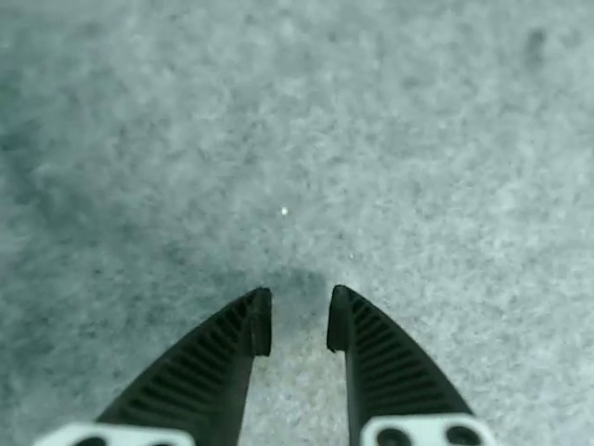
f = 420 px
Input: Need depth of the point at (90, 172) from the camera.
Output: about 12.3 cm
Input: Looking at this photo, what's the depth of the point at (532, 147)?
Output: about 12.3 cm
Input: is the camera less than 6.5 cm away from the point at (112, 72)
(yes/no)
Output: no
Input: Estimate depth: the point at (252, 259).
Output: about 12.9 cm
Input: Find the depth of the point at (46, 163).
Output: about 12.3 cm
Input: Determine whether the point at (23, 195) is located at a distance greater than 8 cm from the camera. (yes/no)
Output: yes
